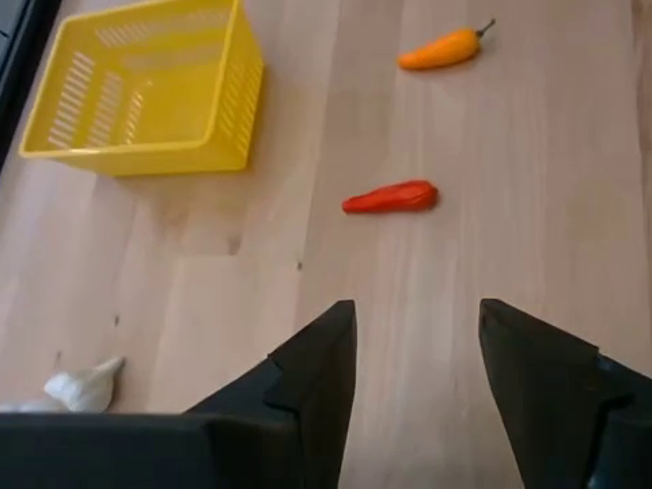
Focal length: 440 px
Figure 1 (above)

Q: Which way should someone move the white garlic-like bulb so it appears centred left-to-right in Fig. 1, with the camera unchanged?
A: right
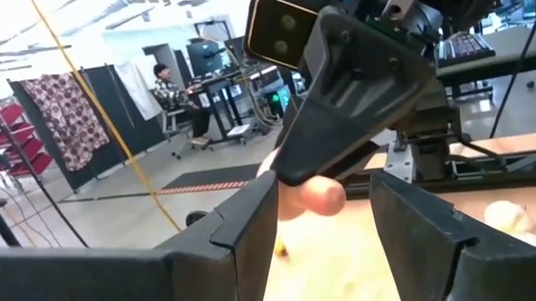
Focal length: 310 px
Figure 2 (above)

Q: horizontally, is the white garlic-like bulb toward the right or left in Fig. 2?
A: right
